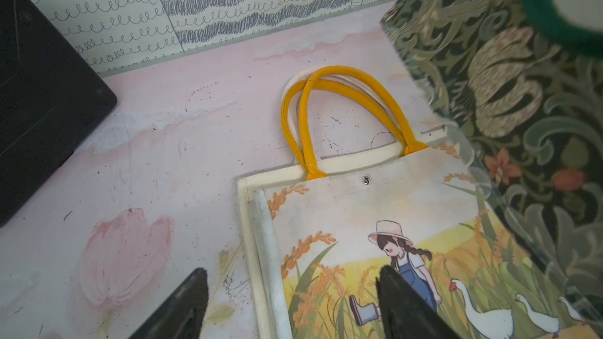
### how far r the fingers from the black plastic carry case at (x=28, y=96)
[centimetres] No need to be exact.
Estimated at 39 centimetres.

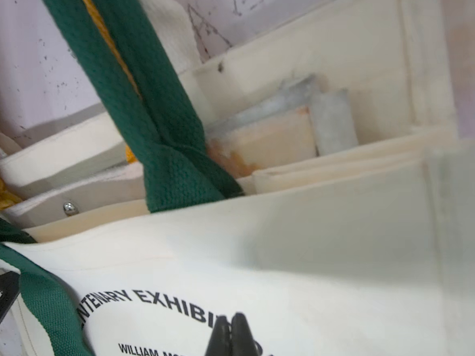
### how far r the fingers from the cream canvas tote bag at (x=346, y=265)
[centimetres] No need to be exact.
Estimated at 5 centimetres.

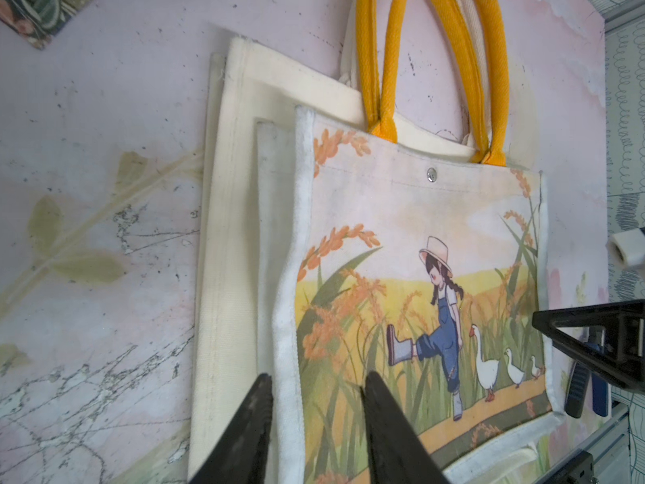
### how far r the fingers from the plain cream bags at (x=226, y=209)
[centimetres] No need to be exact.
Estimated at 12 centimetres.

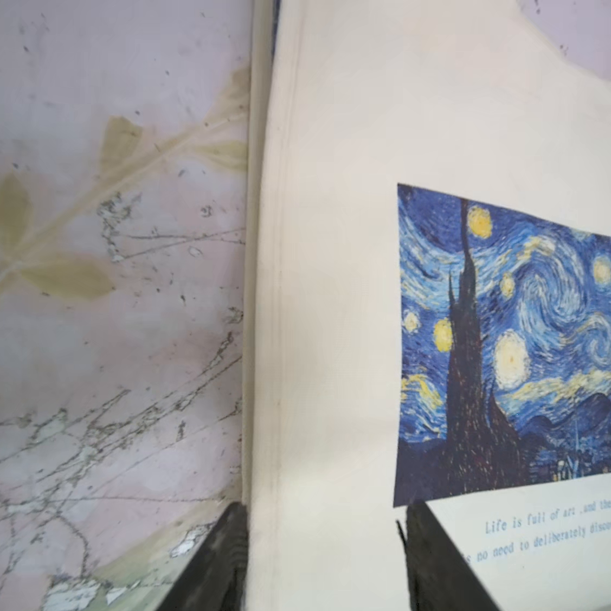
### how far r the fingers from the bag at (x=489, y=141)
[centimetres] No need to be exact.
Estimated at 20 centimetres.

